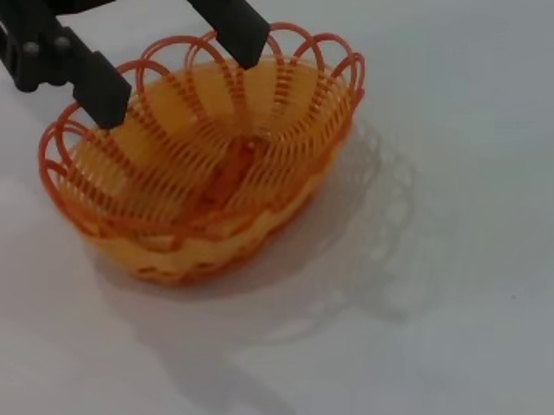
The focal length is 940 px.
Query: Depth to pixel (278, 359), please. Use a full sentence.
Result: Pixel (278, 359) is at a depth of 35.2 cm.
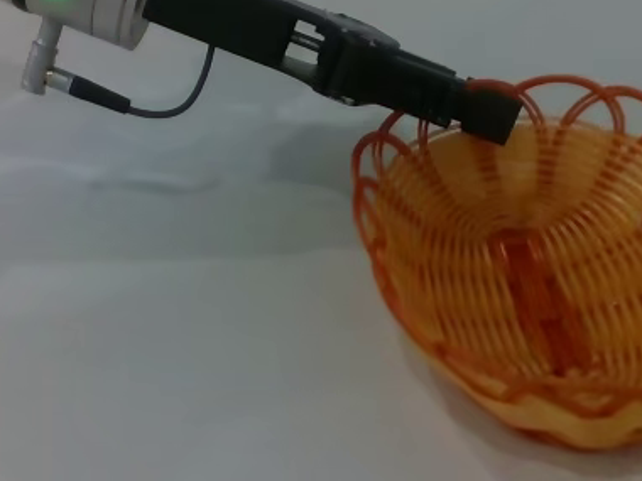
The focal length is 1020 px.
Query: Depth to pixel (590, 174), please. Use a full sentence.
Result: Pixel (590, 174) is at a depth of 40.9 cm.
